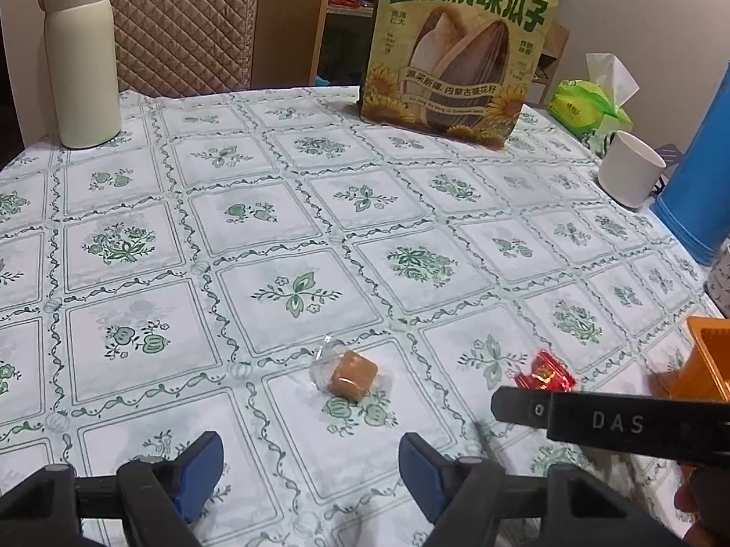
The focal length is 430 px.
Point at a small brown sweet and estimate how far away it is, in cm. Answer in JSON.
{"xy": [354, 374], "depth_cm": 22.5}
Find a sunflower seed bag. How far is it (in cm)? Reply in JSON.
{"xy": [457, 40], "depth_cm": 35.2}
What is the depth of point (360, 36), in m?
1.154
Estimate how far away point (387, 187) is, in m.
0.365
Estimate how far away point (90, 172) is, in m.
0.326
